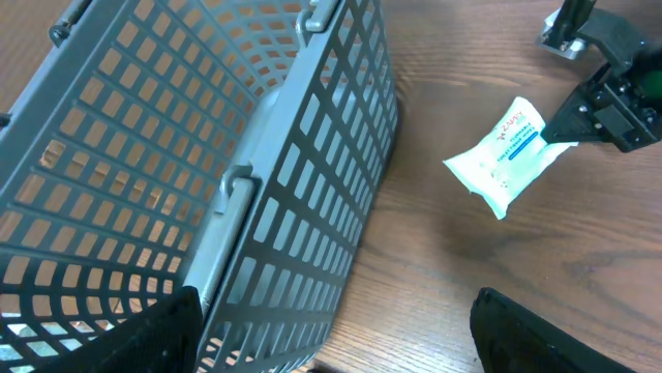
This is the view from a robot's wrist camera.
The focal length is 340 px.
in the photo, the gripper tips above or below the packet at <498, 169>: below
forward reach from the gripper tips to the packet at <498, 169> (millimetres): 269
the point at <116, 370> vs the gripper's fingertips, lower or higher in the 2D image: lower
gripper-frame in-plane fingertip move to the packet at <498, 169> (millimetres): 182 to the right, 73 down
